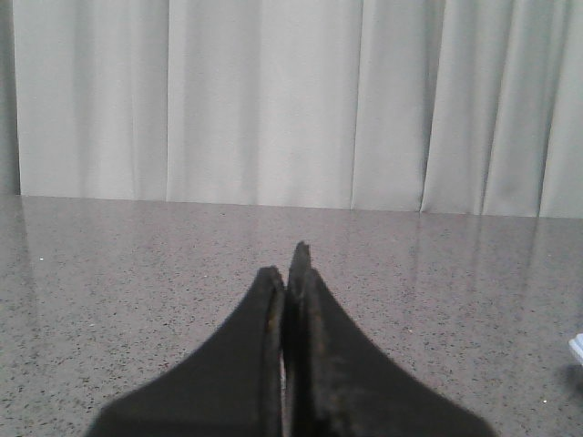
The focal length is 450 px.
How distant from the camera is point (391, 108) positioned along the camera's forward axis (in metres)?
0.73

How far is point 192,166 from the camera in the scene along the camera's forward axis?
762 millimetres

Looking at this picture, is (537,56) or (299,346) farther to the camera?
(537,56)

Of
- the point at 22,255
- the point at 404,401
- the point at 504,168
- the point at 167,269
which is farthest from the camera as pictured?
the point at 504,168

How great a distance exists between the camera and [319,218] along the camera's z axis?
706 millimetres

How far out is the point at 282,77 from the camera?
0.72m

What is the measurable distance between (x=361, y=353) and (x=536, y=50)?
768 mm

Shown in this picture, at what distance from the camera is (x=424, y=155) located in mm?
745

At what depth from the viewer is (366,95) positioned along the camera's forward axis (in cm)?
72.3

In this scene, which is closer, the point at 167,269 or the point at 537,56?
the point at 167,269

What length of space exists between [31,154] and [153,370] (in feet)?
2.01

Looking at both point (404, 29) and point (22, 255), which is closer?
point (22, 255)

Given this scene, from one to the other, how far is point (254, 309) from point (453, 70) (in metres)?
0.70

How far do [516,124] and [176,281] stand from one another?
592 mm

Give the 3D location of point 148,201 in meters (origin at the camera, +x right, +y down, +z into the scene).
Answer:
(-0.249, 0.006, 0.778)

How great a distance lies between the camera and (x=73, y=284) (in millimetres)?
435

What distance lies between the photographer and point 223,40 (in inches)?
27.99

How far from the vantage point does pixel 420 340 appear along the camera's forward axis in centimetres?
35.0

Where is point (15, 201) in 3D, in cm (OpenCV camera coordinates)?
(-46.1, 0.6, 75.0)

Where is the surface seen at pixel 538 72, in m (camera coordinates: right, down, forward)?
(0.389, -0.198, 0.710)

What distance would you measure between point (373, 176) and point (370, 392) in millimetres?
704

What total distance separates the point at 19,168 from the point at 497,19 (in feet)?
2.69

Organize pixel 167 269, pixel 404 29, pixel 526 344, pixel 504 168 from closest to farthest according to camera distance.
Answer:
pixel 526 344
pixel 167 269
pixel 404 29
pixel 504 168
